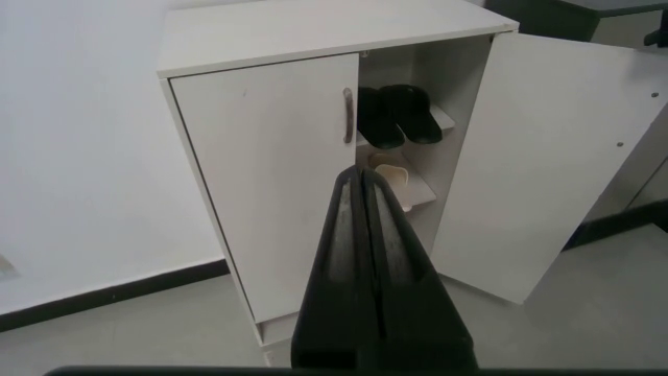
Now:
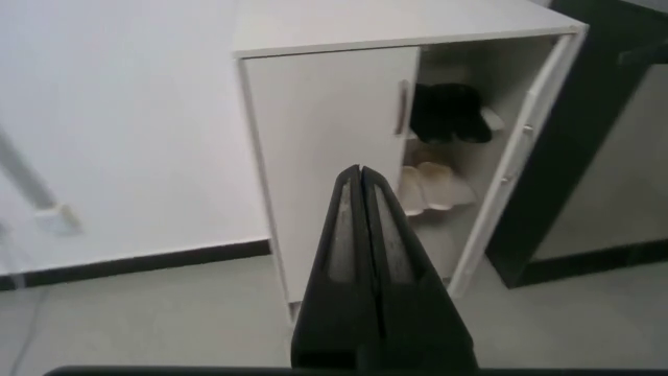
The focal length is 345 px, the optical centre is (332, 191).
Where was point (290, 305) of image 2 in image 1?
[258, 325]
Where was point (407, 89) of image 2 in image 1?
[351, 97]
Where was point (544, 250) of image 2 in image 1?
hidden
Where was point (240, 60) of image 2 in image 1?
[167, 79]
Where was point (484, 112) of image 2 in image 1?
[434, 112]
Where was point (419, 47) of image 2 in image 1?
[358, 53]
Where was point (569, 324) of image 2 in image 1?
[533, 308]
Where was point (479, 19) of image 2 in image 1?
[417, 21]
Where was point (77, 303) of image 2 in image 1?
[17, 354]
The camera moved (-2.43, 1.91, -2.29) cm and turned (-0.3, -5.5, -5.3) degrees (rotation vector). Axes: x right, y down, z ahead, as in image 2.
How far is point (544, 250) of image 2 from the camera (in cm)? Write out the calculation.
In image 1: hidden, so can't triangulate
Estimated depth: about 91.5 cm
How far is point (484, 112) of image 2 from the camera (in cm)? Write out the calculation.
In image 1: (434, 112)
Lens distortion: small
Without the rotation = (434, 112) rotated by (0.3, 5.5, 5.3) degrees = (479, 119)
Parallax in y = 119 - 112 = 7 px, too small to triangulate
Estimated depth: about 72.9 cm
